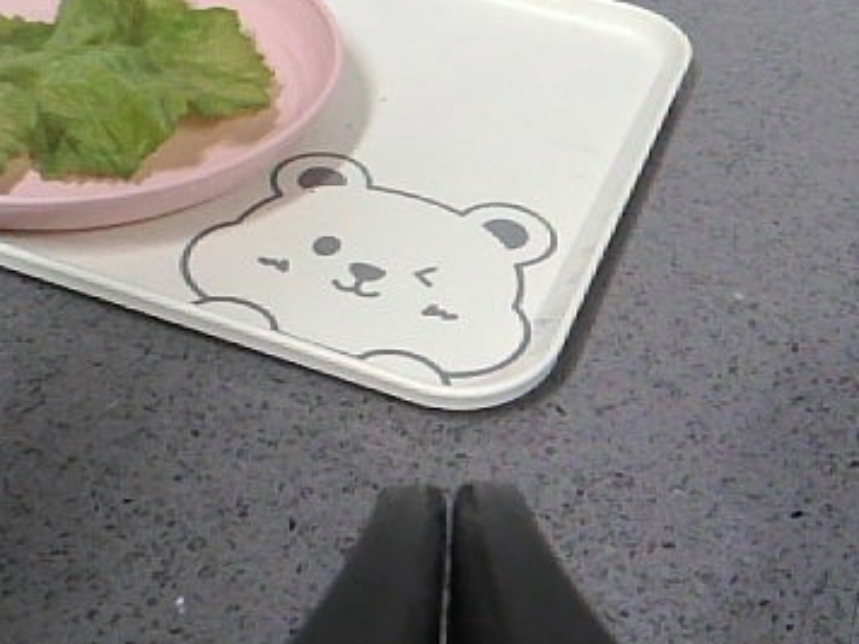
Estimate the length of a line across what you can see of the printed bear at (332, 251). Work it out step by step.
True span ≈ 10.4 cm
Opposite edges: (229, 223), (522, 305)
Apparent span = √((522 - 229)² + (305 - 223)²) = 304 px
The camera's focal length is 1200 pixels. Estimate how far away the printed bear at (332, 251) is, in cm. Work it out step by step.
Distance = focal length × true span / apparent span = 1200 × 10.4 / 304 = 41.1 cm
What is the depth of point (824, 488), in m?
0.344
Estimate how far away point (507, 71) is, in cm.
51.3
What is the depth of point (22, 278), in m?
0.379
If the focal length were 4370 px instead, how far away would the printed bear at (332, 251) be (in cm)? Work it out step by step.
Distance = focal length × true span / apparent span = 4370 × 10.4 / 304 = 149.5 cm
